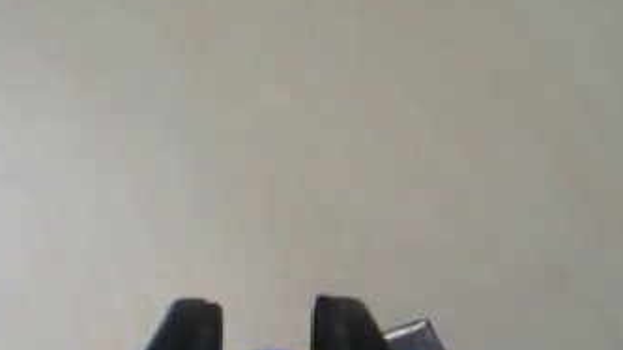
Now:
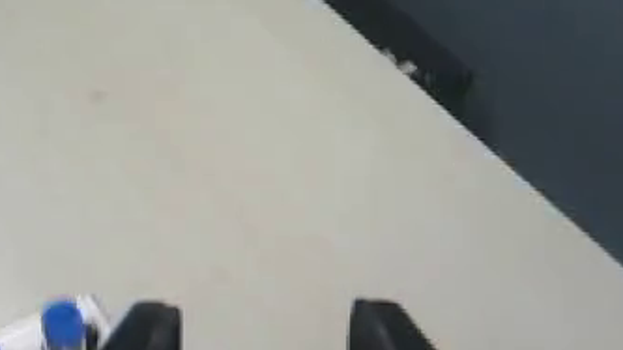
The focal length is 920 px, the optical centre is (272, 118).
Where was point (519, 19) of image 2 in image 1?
out of view
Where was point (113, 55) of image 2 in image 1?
out of view
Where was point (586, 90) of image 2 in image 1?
out of view
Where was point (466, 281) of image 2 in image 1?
out of view
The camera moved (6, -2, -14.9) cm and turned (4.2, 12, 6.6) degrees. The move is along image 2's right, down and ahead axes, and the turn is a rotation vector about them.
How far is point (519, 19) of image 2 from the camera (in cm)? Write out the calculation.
Match in image 1: out of view, so can't triangulate
Depth ≈ 89.3 cm
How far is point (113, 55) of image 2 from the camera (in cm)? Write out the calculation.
Match in image 1: out of view, so can't triangulate
Depth ≈ 56.7 cm
